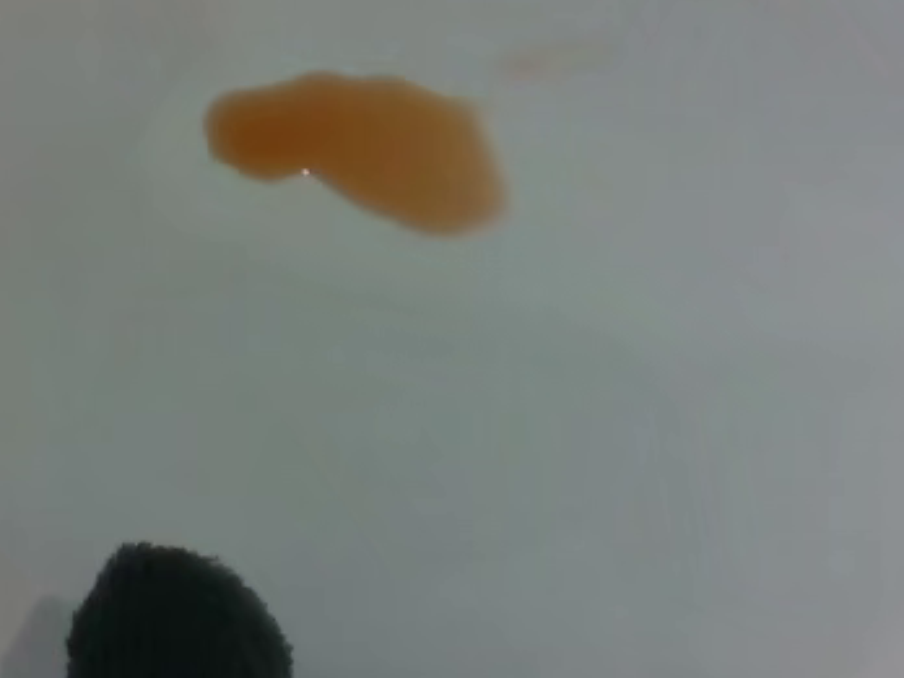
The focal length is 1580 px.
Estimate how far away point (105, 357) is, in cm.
25.8
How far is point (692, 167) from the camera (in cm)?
30.3
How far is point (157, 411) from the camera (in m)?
0.256
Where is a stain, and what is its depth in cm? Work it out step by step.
Pixel: (359, 149)
Endpoints: (223, 96), (503, 185)
Size in pixels = √((503 - 223)² + (185 - 96)²) = 294 px
Actual size ≈ 5.4 cm
Distance from the camera = focal length · actual size / size in pixels = 1580 · 5.4 / 294 = 29.0 cm
